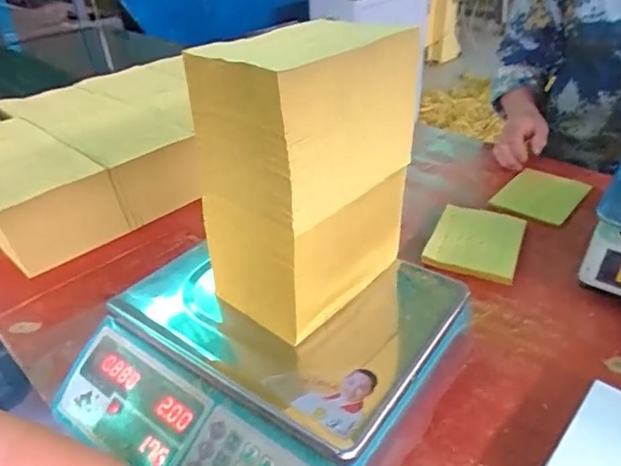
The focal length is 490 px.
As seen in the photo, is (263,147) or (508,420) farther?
(508,420)

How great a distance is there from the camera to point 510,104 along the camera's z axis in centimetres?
102.4

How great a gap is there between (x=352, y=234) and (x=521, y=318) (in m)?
0.29

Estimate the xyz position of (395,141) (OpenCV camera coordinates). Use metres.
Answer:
(0.077, -0.082, 0.441)

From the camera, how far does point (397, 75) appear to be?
401mm

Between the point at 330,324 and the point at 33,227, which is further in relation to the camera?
the point at 33,227

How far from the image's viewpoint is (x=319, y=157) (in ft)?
1.23

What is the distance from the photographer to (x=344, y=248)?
17.42 inches

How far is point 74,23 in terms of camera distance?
1770 millimetres

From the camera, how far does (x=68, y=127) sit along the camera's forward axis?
882mm

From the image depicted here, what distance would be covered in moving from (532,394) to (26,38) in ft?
7.50

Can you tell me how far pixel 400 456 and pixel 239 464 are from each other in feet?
0.47

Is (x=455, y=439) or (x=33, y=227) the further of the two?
(x=33, y=227)

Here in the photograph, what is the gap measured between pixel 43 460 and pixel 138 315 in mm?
199

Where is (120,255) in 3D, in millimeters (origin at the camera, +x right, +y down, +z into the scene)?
(-285, 34, 732)

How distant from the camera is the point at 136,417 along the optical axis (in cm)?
43.9

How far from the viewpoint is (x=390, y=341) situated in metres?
0.59

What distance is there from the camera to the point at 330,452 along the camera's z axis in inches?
13.94

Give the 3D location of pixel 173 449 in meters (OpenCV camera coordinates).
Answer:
(-0.116, 0.182, 0.413)

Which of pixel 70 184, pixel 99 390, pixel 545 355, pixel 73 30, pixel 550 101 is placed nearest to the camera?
pixel 99 390

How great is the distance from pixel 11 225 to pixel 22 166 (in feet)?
0.30

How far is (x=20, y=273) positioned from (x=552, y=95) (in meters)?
1.07

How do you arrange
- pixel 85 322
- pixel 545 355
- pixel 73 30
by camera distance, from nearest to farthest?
1. pixel 545 355
2. pixel 85 322
3. pixel 73 30
